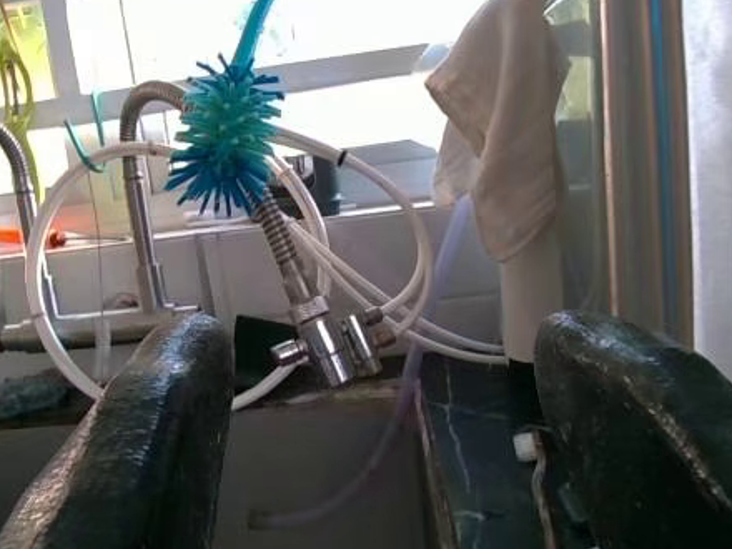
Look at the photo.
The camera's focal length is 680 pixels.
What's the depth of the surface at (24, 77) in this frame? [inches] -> Its depth is about 22 inches.
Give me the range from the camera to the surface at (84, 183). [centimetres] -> About 53 centimetres.
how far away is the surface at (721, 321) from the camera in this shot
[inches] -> The camera is 10 inches from the surface at (721, 321).
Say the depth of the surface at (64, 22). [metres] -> Depth: 0.56 metres.
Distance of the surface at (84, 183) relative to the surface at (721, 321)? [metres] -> roughly 0.47 metres
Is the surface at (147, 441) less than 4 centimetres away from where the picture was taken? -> no
